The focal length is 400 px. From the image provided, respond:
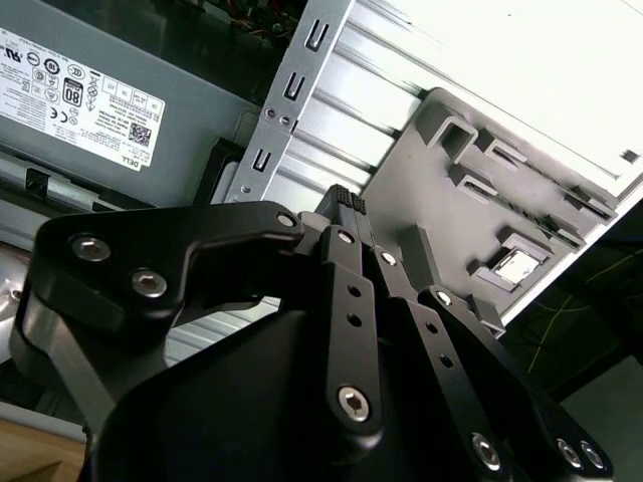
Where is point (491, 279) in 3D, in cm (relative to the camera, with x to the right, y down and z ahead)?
(18.2, 4.3, 42.0)

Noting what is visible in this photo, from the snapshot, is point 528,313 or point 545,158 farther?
point 528,313

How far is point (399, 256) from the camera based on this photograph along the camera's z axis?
41.7cm

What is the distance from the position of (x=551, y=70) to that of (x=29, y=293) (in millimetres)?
378

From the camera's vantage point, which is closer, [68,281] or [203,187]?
[68,281]

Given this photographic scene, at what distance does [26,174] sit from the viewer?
0.667ft

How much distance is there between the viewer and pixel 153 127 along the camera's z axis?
19.7 cm

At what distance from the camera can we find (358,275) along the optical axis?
103 millimetres

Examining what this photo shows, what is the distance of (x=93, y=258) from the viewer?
7.1 cm

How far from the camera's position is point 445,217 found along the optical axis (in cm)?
39.2

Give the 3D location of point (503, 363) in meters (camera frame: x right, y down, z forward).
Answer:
(0.046, 0.031, 0.099)

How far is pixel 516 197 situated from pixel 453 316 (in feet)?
1.02

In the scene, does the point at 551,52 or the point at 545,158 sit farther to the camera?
the point at 545,158

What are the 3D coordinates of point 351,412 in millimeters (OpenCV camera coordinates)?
(5, 28, 63)

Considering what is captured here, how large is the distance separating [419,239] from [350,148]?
0.11 m

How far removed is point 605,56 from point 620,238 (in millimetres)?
1275

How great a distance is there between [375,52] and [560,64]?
0.15 metres

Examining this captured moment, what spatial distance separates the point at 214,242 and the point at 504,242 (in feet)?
1.20

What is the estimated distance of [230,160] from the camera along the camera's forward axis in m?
0.19

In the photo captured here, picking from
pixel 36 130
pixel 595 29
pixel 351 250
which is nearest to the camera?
pixel 351 250

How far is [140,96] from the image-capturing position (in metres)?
0.19

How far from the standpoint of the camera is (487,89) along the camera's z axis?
1.088ft

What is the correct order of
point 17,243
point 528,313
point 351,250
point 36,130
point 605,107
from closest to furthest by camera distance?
1. point 351,250
2. point 36,130
3. point 605,107
4. point 17,243
5. point 528,313
